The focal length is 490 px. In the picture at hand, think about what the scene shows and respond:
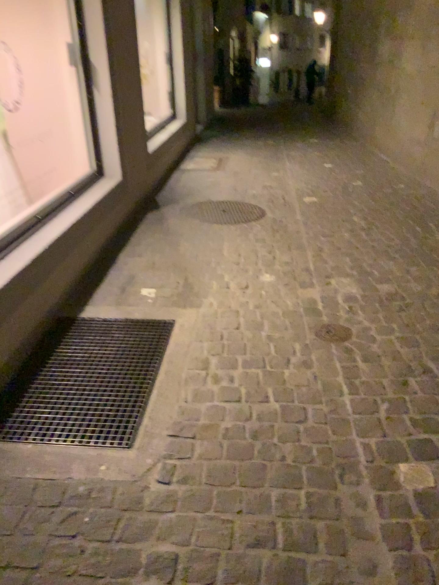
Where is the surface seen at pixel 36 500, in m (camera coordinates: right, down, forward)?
(-0.58, 0.69, 1.55)

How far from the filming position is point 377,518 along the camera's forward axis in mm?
1471

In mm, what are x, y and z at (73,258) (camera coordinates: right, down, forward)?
(-878, -169, 2930)

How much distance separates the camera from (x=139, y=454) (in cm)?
173

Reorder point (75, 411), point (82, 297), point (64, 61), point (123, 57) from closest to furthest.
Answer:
point (75, 411)
point (82, 297)
point (64, 61)
point (123, 57)

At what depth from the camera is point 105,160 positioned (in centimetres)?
380

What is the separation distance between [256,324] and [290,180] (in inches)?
108

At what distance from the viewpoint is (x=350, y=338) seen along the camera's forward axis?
2.34 metres

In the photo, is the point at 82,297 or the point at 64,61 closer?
the point at 82,297

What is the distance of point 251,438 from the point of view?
1.78m

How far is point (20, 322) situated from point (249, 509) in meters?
1.41

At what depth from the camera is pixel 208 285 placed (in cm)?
288

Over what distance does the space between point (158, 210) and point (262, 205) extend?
2.96ft

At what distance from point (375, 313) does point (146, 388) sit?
1.26 meters

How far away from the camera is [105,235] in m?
3.45

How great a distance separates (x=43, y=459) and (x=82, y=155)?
8.77ft

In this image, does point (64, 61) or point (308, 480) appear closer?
point (308, 480)

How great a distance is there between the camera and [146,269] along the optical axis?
10.1ft

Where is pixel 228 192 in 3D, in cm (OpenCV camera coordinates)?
(9, -88, 455)

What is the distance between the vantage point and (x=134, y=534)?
56.7 inches

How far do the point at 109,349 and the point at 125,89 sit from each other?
244cm

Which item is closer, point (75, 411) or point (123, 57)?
point (75, 411)

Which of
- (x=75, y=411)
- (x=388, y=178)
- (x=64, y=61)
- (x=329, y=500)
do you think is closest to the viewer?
(x=329, y=500)
